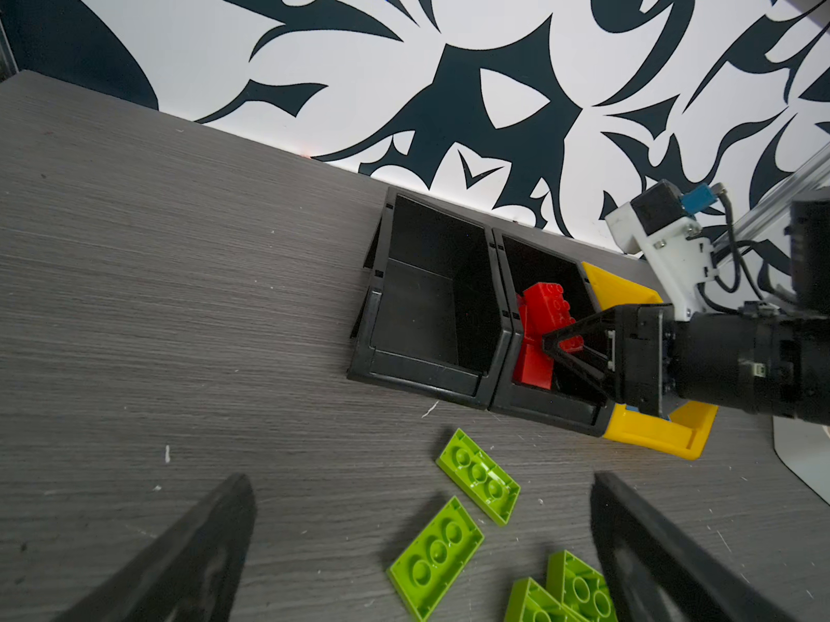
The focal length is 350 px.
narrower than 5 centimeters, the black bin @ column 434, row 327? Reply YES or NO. NO
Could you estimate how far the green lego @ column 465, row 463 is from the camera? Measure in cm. The green lego @ column 465, row 463 sits about 27.7 centimeters away.
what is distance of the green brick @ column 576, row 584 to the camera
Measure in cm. Somewhere near 24.2 centimeters.
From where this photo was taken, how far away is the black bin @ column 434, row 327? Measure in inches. Looks like 14.5 inches.
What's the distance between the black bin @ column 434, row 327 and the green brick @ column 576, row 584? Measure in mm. My estimate is 222 millimeters.
